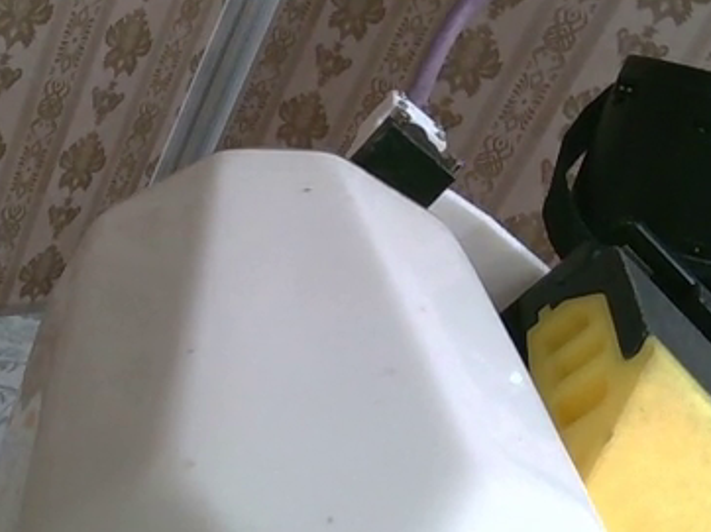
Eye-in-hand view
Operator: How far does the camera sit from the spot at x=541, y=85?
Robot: Approximately 77.6 centimeters
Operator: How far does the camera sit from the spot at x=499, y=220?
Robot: Approximately 79.1 centimeters
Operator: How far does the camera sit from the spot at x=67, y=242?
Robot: Approximately 84.5 centimeters
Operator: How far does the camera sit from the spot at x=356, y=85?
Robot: Approximately 84.7 centimeters
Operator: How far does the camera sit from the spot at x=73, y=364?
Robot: Approximately 8.0 centimeters
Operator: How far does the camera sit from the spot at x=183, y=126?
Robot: Approximately 90.5 centimeters
